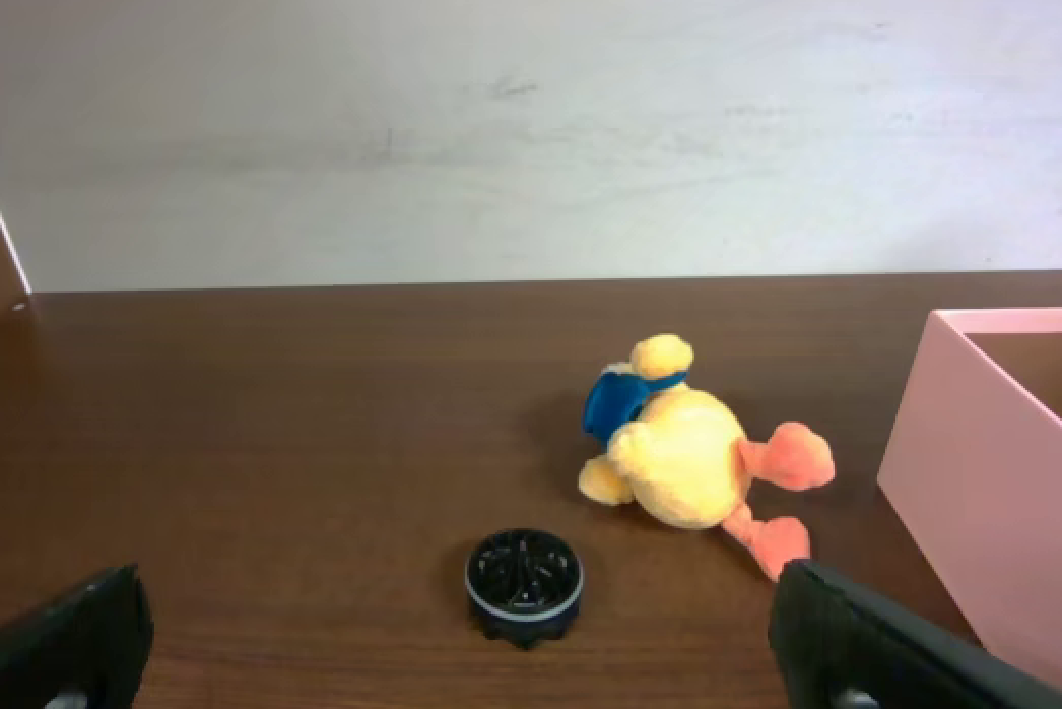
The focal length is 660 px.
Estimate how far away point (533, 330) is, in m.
0.536
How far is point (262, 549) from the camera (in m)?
0.344
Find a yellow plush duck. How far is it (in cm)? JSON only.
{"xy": [681, 462], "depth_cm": 30.5}
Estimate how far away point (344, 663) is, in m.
0.281
